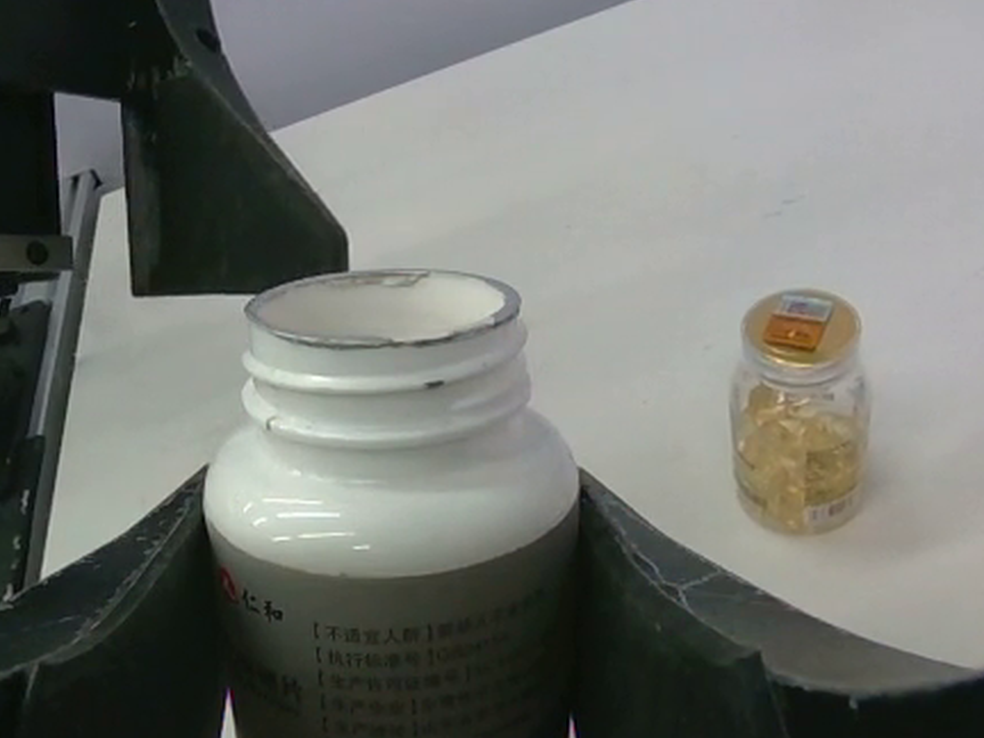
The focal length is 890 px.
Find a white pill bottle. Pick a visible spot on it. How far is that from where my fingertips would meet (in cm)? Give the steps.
Where the fingertips would meet: at (401, 484), depth ≈ 14.9 cm
White pill bottle: at (395, 499), depth ≈ 9.9 cm
Forward = object depth - fingertip depth = 9.9 - 14.9 = -5.0 cm
Right of the fingertips ≈ 0.0 cm
Down from the fingertips ≈ -0.4 cm
Total distance = √(forward² + right² + down²) = √((-5.0)² + 0.0² + (-0.4)²) = 5.0 cm
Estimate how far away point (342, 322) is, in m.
0.111
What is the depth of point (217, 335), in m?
0.575
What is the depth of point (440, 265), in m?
0.558
